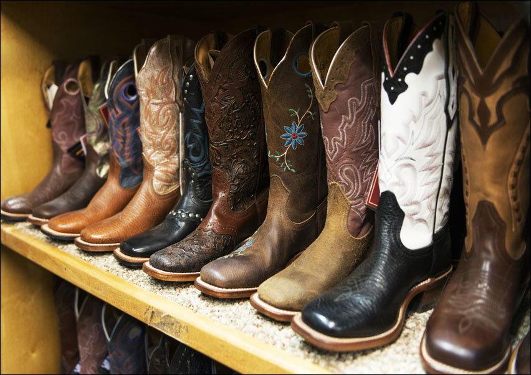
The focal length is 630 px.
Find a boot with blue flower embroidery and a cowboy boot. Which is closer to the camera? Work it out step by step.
Boot with blue flower embroidery: pixel (284, 167), depth ≈ 81.5 cm
Cowboy boot: pixel (401, 195), depth ≈ 70.2 cm
Depths: 70.2 < 81.5
Closer to the camera: cowboy boot
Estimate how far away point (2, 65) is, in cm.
114.1
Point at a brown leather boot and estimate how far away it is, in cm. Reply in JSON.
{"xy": [345, 169], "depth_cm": 75.7}
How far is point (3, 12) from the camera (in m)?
1.123
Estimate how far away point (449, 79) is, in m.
0.671
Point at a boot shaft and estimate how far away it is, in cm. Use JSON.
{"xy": [417, 123], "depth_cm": 67.8}
